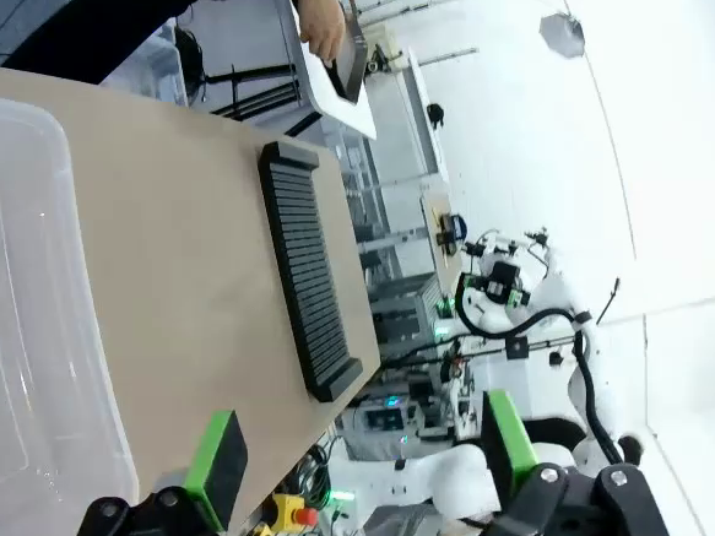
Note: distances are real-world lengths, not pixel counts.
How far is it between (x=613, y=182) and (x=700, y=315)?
166.8 centimetres

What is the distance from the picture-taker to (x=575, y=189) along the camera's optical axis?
387.7cm

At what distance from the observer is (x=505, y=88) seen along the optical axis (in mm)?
3952

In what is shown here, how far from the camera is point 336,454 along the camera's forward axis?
107.2cm

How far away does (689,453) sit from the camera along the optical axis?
3.107m

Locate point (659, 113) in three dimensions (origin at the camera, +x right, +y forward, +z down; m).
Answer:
(2.936, 3.446, -1.529)

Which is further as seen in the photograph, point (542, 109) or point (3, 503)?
point (542, 109)

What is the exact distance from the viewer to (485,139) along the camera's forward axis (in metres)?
4.100

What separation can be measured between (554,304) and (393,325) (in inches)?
69.16

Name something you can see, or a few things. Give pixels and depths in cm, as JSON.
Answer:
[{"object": "box", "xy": [17, 329], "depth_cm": 30.2}, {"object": "rack", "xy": [309, 285], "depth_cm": 83.6}]

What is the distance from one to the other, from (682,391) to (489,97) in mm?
3671

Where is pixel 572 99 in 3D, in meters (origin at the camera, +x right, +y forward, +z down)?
(2.074, 3.750, -1.636)

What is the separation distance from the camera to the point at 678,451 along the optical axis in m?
3.204

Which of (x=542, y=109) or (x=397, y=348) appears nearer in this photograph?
(x=397, y=348)

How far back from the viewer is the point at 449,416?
2659 millimetres

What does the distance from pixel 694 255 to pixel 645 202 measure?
75.9 centimetres

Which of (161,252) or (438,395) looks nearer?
(161,252)

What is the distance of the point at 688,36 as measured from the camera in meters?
3.139
